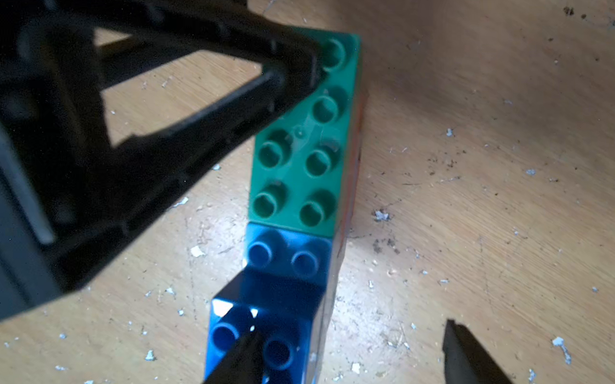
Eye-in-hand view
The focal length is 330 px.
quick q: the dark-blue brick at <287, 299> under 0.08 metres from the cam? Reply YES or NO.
NO.
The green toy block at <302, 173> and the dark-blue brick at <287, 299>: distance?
roughly 0.037 metres
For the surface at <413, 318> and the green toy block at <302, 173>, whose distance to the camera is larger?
Farther: the surface at <413, 318>
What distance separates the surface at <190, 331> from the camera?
Its depth is about 0.229 metres.
